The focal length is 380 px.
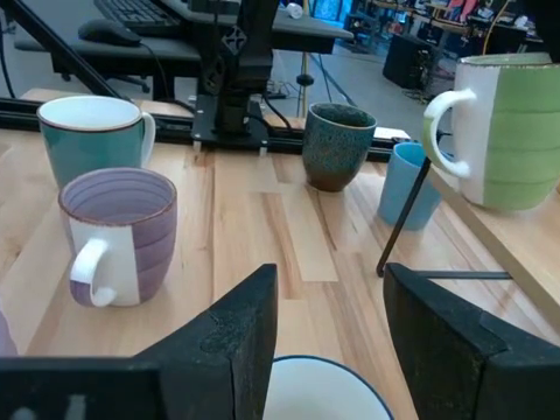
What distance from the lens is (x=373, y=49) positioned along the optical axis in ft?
16.63

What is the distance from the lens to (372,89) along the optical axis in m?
3.88

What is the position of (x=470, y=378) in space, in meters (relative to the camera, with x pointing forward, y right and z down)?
(0.061, 0.032, 0.028)

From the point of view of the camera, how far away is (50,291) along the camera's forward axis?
0.34 meters

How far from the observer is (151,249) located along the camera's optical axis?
0.995ft

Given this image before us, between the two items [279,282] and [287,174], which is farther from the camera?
[287,174]

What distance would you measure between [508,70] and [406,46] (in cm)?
445.8

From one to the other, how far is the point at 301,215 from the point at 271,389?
13.01 inches

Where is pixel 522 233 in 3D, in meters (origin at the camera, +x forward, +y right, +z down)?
(0.273, 0.181, 0.018)

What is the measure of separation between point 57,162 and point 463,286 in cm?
46.0

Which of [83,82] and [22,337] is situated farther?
[83,82]

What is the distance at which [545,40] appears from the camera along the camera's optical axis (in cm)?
26.7

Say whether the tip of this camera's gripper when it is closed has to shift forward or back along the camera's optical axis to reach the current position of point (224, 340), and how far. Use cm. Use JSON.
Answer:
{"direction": "back", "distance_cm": 4.4}

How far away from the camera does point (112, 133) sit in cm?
36.8

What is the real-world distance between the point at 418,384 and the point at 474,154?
235mm

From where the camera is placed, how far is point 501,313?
0.41 m

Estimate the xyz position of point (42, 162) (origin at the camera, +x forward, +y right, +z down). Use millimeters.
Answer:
(520, -315, -63)

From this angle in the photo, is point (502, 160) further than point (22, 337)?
No

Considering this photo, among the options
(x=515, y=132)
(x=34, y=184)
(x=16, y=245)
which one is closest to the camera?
(x=515, y=132)

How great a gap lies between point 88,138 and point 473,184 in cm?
33.8

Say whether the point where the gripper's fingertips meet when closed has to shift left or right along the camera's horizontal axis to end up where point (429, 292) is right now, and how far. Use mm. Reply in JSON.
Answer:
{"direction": "right", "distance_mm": 17}

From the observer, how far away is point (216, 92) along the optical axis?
0.60 meters

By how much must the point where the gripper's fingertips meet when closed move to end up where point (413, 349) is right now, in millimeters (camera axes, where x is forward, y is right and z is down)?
(-24, 14, 12)

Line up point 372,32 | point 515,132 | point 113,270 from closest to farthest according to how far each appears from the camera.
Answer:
point 515,132 < point 113,270 < point 372,32

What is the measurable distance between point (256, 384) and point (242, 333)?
0.058 ft

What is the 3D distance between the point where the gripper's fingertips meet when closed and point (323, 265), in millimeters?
326

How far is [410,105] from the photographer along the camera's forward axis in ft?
11.83
